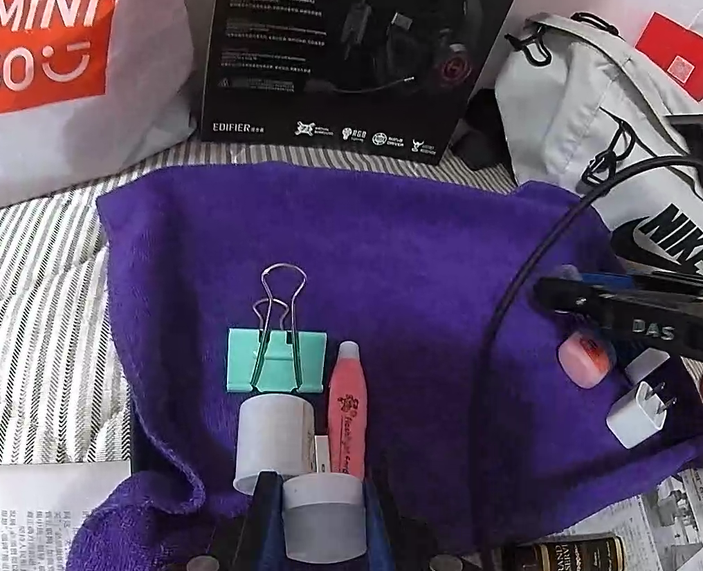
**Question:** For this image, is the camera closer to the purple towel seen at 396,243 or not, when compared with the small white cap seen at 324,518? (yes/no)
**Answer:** no

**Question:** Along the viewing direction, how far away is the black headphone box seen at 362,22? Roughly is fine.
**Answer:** approx. 27 centimeters

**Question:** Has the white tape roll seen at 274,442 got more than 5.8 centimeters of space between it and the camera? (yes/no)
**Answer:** yes

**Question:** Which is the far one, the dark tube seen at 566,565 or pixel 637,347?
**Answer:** pixel 637,347

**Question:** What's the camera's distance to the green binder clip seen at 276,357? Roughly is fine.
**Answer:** approx. 17 centimeters

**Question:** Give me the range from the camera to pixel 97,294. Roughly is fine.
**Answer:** approx. 19 centimeters

